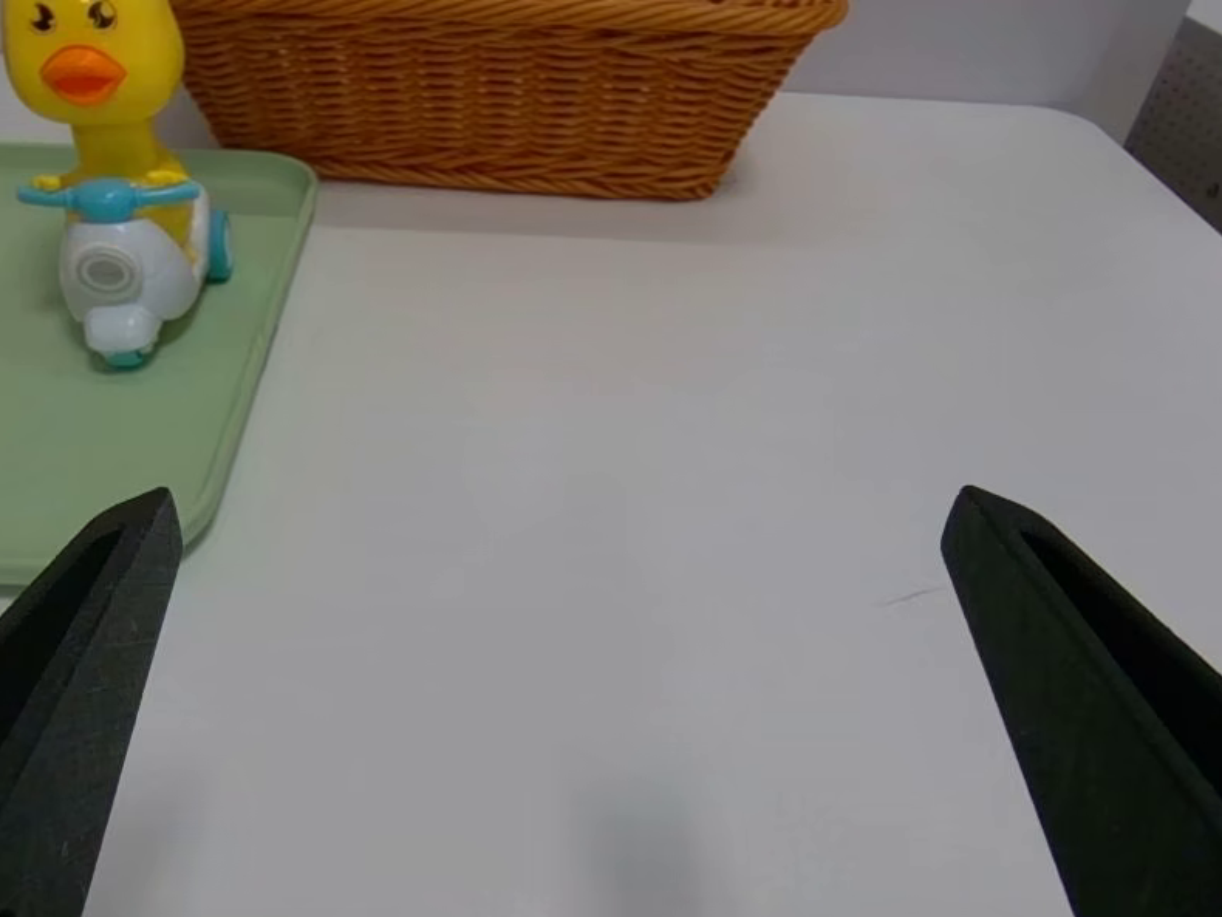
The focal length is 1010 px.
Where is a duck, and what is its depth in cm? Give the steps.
Pixel: (88, 48)
Opposite edges: (16, 95), (173, 91)
Size in pixels = √((173 - 16)² + (95 - 91)²) = 157 px
Physical size ≈ 4.5 cm
Distance = focal length · physical size / size in pixels = 1010 · 4.5 / 157 = 28.9 cm
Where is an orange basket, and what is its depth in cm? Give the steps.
Pixel: (591, 98)
Opposite edges: (195, 99), (769, 99)
Size in pixels = 769 - 195 = 574 px
Physical size ≈ 24.0 cm
Distance = focal length · physical size / size in pixels = 1010 · 24.0 / 574 = 42.2 cm
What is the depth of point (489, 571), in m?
0.27
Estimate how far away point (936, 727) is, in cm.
23.7
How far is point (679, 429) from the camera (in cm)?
32.2
